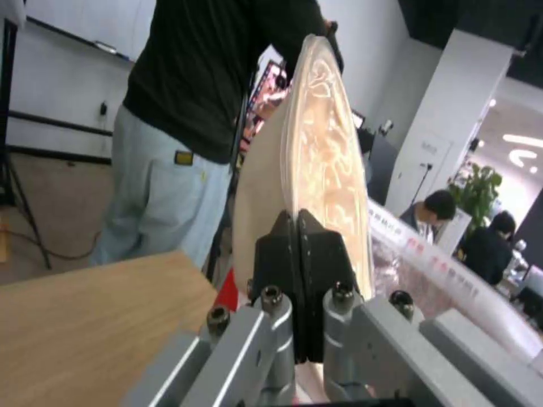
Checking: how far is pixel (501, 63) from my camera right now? 418.8 centimeters.
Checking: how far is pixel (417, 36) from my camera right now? 490.2 centimeters.
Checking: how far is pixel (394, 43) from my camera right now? 475.8 centimeters.
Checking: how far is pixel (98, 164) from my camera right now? 245.6 centimeters.
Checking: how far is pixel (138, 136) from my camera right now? 69.4 centimeters.
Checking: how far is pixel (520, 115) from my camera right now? 441.6 centimeters.
